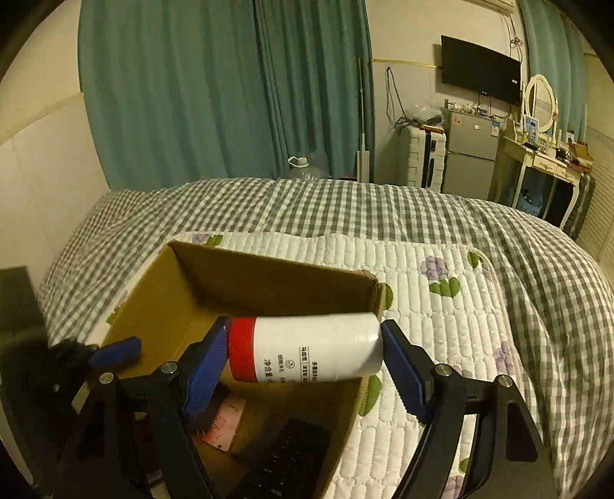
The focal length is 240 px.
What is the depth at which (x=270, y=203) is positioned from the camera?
444 mm

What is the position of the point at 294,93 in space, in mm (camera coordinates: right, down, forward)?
(-113, -1427, 1698)

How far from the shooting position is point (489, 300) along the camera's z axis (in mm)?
233

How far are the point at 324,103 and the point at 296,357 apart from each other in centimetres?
211.0

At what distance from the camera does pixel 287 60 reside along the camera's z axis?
1.506 metres

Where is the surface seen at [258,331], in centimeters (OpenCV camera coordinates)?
(-2.3, 3.4, 10.5)

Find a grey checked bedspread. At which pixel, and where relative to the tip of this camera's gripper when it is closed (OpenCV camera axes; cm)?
(345, 207), offset (6.6, -12.4, 27.5)

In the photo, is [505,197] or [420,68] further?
[505,197]

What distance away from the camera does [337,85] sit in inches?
62.47

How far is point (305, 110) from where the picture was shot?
179.7 cm

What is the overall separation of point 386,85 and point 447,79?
515mm

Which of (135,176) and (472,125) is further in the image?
(472,125)

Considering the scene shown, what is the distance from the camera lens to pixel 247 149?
1637 millimetres

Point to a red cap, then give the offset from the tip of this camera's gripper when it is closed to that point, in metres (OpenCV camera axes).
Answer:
(241,350), offset (-0.031, 0.006, -0.028)

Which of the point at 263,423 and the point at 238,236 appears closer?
the point at 263,423

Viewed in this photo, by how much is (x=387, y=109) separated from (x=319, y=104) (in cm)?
58.1

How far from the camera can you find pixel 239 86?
135.4 centimetres

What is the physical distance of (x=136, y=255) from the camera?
355mm

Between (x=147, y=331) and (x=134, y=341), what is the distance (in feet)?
0.138
